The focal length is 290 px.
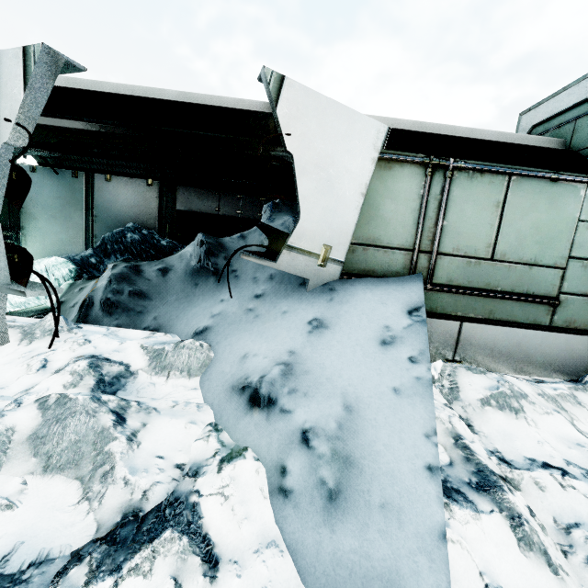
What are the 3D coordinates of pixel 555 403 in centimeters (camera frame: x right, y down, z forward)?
(273, 115, 307)

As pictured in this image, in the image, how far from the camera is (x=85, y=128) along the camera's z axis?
5.95 meters

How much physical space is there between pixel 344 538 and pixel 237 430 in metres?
1.05

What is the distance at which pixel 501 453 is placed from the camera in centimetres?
243

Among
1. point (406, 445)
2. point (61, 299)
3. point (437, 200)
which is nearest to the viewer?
point (406, 445)

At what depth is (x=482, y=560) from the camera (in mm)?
1591

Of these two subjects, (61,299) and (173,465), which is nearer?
(173,465)

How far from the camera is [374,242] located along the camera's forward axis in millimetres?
3500

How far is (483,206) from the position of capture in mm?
3434

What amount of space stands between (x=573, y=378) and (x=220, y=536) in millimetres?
4549

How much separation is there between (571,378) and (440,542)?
3.69 m

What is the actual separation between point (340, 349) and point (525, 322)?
104 inches

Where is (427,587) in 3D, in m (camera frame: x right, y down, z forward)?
(0.60, 1.32, 1.32)

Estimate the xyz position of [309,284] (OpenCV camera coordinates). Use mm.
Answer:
(180, -115, 3492)

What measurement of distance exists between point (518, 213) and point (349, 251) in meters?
2.02

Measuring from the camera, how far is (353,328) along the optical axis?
9.49ft

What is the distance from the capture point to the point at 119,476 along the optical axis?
5.95 feet

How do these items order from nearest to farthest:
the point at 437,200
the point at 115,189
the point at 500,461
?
the point at 500,461 → the point at 437,200 → the point at 115,189

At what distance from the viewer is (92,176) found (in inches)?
280

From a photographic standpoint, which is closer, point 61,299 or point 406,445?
point 406,445

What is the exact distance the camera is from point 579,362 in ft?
12.3

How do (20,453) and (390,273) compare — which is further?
(390,273)

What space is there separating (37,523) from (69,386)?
1.06 meters
